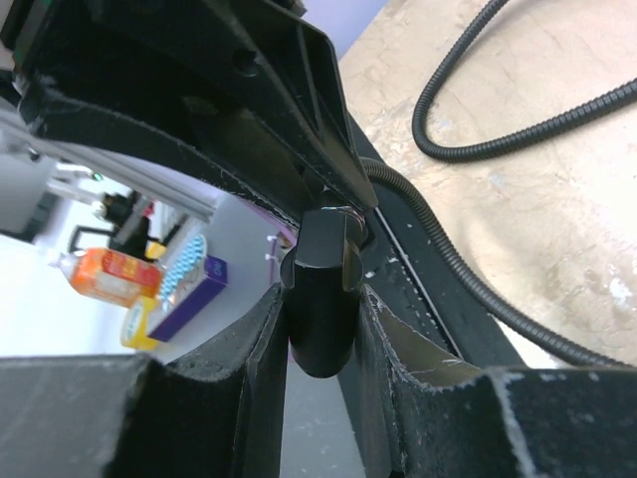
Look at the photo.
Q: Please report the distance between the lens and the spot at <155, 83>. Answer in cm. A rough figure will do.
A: 14 cm
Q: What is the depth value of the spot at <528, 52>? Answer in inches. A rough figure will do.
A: 14 in
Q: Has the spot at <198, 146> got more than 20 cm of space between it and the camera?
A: No
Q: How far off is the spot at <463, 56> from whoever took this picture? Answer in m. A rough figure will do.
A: 0.42 m
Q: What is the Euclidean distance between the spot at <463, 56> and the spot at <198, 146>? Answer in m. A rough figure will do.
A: 0.37 m
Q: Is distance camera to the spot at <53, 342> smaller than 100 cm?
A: No
